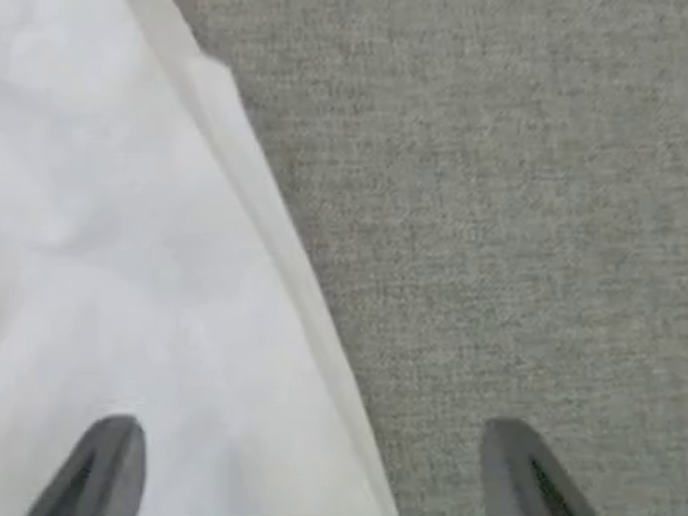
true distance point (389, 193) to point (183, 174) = 3.6 cm
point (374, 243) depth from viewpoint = 14.1 cm
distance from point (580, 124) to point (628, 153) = 1.0 cm
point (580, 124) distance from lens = 15.1 cm
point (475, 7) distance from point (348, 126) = 3.4 cm
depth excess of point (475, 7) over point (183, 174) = 3.2 cm
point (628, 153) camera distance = 15.0 cm
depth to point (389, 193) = 14.4 cm
